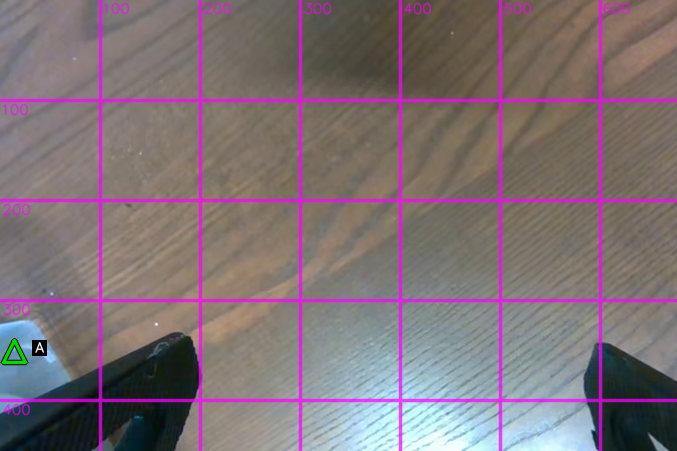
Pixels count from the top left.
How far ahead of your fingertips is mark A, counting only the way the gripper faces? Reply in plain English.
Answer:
The forward offset of mark A from the gripper's fingertips along the gripper's axis is 16.7 cm.
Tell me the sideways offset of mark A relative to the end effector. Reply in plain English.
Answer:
The left/right gap between the gripper fingers and mark A measures 28.7 cm to the left.
